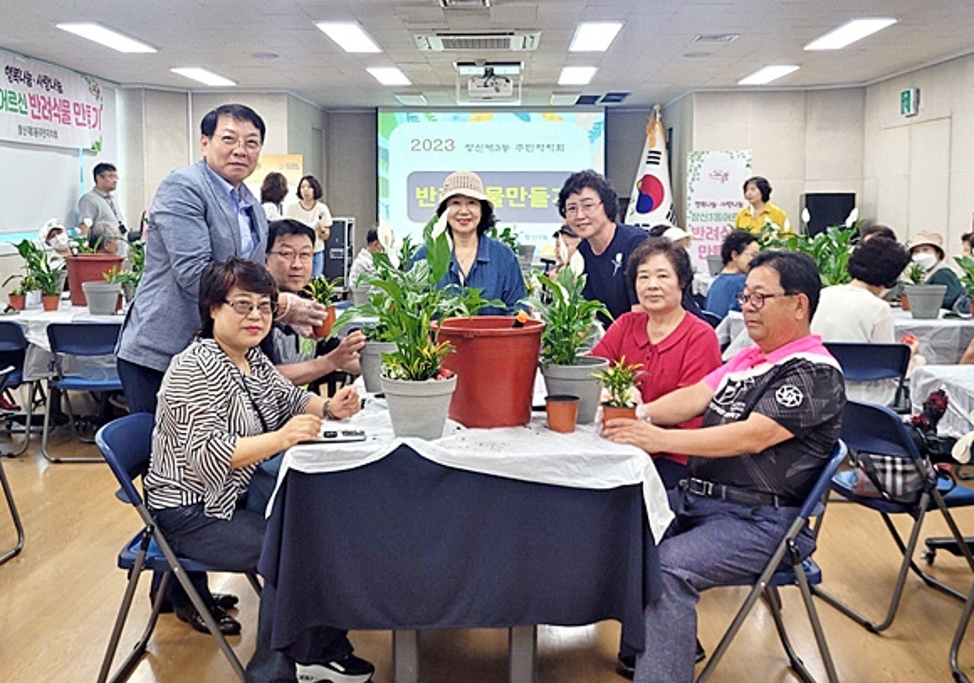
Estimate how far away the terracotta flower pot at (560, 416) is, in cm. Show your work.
Edges: (562, 395), (562, 433)
Physical size ≈ 9.5 cm
Size in the image = 433 - 395 = 38 px
Focal length ≈ 990 px
Distance from the camera = focal length · physical size / size in the image = 990 · 9.5 / 38 = 247.5 cm
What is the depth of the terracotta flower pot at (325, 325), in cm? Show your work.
Edges: (335, 307), (315, 338)
Physical size ≈ 11.8 cm
Size in the image = √((335 - 315)² + (338 - 307)²) = 37 px
Distance from the camera = focal length · physical size / size in the image = 990 · 11.8 / 37 = 315.7 cm
